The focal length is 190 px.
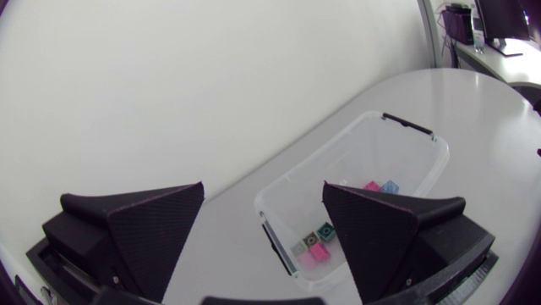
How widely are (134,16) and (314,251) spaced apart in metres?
0.714

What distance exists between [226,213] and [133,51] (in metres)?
0.545

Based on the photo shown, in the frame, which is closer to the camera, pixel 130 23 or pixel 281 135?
pixel 130 23

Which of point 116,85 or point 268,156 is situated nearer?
point 116,85

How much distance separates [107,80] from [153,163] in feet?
0.951

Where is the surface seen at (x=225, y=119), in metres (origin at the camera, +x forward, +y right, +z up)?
(0.567, -0.112, 0.055)

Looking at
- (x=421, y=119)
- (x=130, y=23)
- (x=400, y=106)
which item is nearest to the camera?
(x=130, y=23)

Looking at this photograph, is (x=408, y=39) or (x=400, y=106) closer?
(x=400, y=106)

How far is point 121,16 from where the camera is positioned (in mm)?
341

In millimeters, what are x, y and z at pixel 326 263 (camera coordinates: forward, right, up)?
(304, 126, -245)

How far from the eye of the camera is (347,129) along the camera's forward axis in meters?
0.320

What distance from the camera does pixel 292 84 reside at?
1.986 feet

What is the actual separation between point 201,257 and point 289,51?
0.670 metres

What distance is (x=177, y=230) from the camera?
0.236ft

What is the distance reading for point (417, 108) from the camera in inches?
18.93

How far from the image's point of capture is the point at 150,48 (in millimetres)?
415

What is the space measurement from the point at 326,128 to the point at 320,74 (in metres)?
0.190

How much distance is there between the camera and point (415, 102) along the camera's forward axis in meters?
0.504

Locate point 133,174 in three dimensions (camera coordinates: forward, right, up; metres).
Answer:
(0.510, -0.419, -0.119)

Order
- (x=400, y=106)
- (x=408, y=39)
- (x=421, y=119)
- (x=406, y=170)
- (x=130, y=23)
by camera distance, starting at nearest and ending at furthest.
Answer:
(x=406, y=170) < (x=130, y=23) < (x=421, y=119) < (x=400, y=106) < (x=408, y=39)

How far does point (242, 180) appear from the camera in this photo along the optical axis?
0.641 metres

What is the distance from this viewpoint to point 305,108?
656mm

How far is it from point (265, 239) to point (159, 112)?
0.441 metres
